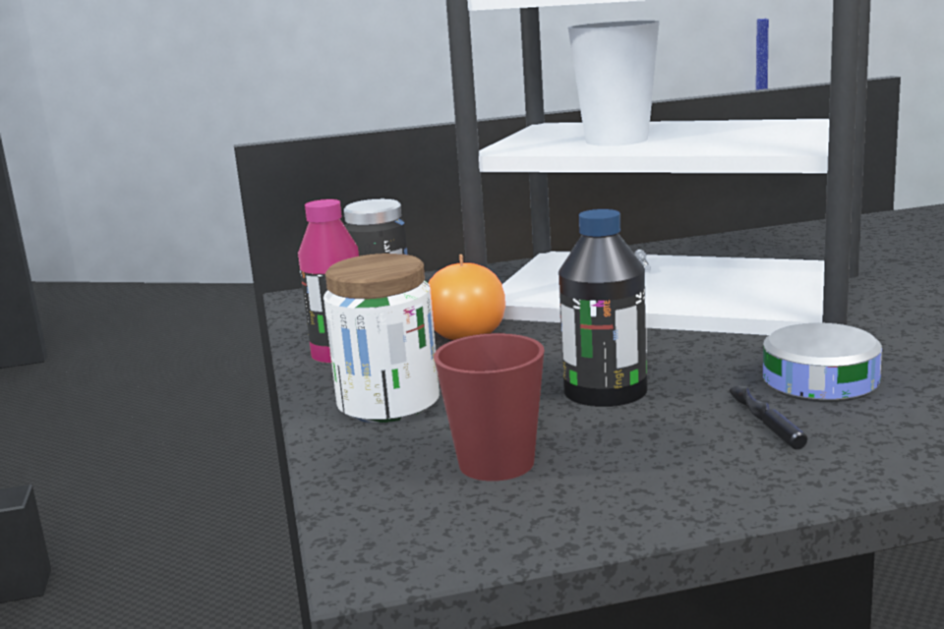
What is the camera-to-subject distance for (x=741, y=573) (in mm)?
615

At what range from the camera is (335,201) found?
911mm

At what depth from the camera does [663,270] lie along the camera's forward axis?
42.22 inches

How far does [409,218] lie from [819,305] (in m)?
0.63

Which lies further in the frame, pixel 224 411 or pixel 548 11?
pixel 548 11

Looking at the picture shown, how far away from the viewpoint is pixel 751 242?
47.34 inches

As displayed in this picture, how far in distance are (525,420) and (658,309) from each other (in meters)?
0.32

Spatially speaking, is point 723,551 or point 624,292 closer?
point 723,551

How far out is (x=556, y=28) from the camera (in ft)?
12.87

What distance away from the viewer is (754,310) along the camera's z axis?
3.074 feet

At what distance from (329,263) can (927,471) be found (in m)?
0.49

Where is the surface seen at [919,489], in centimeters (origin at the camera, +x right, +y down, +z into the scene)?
(27.3, 10.7, 64.2)

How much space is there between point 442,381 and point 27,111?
449.9 centimetres

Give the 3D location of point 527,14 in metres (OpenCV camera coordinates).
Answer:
(0.057, -0.310, 1.088)

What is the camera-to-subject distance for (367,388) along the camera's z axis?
2.566ft

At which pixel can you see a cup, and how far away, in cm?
(615,79), 93.8 cm

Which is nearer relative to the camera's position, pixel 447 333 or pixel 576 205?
pixel 447 333

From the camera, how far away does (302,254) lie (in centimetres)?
90.7
